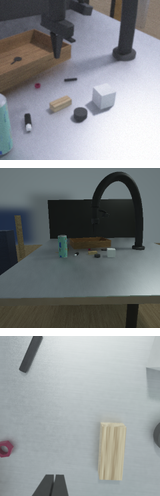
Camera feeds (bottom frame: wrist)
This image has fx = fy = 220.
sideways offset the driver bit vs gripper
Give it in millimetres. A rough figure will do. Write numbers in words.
Left thirty-two millimetres.

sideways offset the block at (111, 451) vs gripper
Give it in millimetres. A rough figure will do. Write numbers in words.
Right fifty millimetres.

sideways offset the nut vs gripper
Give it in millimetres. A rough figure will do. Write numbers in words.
Left sixty-nine millimetres.

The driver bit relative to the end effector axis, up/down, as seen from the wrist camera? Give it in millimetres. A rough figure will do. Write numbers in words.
Up seventy-seven millimetres.

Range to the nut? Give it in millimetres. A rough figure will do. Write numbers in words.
Two hundred forty-seven millimetres.

